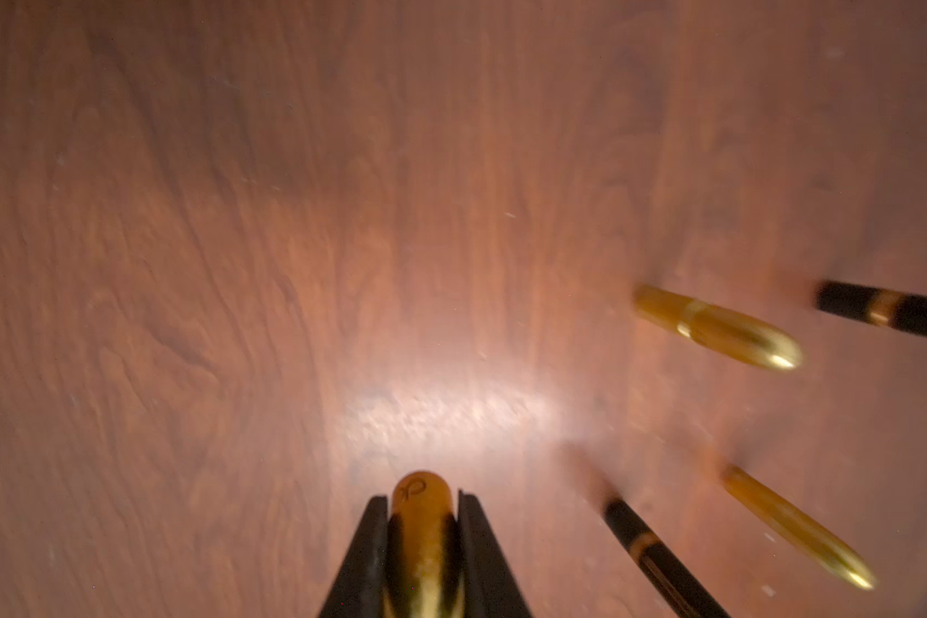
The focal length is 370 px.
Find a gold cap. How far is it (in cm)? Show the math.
Position in the image: (423, 534)
Opposite edges: (386, 544), (461, 544)
Apparent size = 461 - 386 = 75 px
Real size: about 1.5 cm
Distance = focal length * real size / apparent size = 370 * 1.5 / 75 = 7.4 cm
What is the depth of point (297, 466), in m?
0.20
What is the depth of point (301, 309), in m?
0.18
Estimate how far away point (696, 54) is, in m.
0.19
